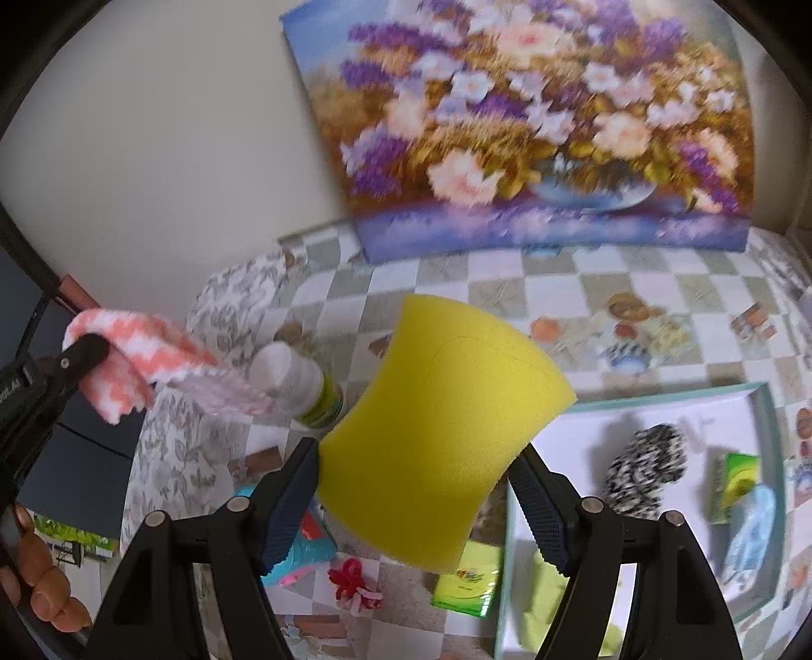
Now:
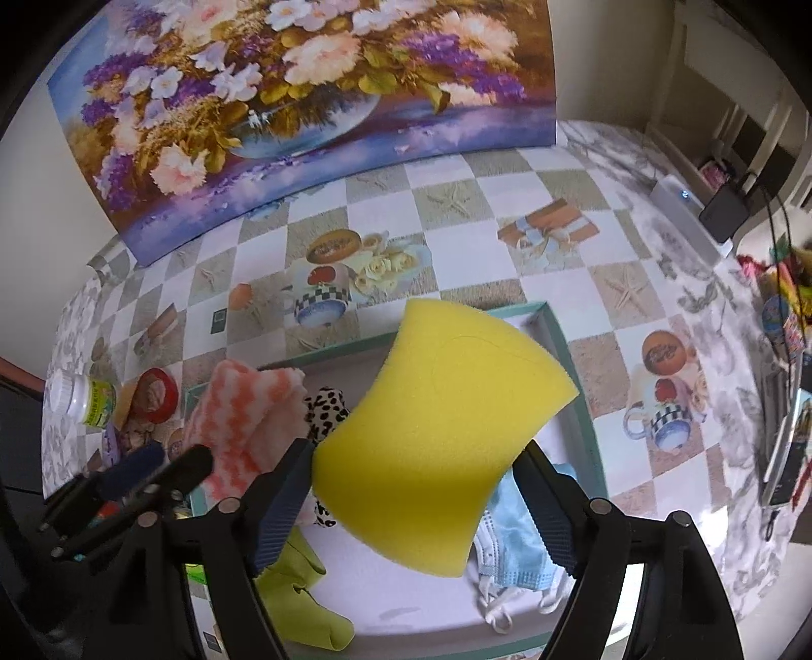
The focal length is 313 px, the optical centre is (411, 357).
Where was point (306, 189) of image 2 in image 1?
[583, 244]
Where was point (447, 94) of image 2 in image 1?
[695, 198]
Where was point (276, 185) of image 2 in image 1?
[559, 232]
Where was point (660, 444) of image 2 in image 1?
[799, 485]
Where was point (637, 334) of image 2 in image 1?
[794, 409]
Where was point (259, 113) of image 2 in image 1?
[565, 160]
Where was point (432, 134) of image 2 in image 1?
[680, 228]
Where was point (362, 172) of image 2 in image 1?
[629, 244]
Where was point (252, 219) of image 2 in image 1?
[532, 255]
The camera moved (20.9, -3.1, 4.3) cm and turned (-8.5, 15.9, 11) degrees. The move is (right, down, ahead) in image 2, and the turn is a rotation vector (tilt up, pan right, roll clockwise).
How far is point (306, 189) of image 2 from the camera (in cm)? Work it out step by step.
In image 1: (583, 244)
Lens distortion: too large to triangulate
Depth ≈ 31.0 cm
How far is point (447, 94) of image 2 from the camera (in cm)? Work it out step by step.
In image 1: (695, 198)
Lens distortion: too large to triangulate
Depth ≈ 23.7 cm
